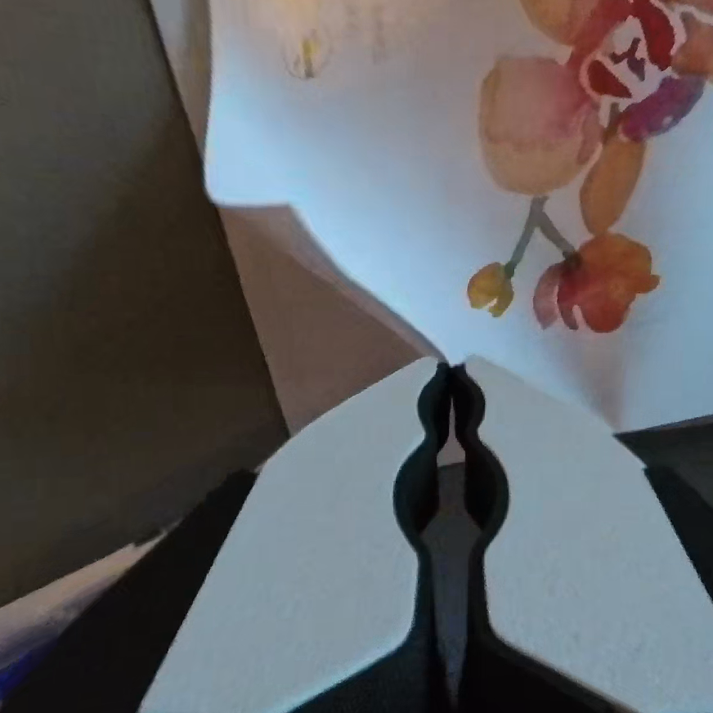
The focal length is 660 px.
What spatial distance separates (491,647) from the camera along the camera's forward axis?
0.218 feet

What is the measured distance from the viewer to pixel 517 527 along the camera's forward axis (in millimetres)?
82

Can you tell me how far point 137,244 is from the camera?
21.3 centimetres

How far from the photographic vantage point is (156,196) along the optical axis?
209 mm

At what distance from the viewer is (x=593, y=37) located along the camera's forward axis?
161 millimetres

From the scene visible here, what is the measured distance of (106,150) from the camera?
212 millimetres

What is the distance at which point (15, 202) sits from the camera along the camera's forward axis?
0.736 feet

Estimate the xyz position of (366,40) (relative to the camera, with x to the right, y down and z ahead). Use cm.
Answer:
(0.5, -8.2, 18.2)

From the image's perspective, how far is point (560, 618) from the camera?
68 millimetres

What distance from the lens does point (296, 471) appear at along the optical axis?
3.84 inches
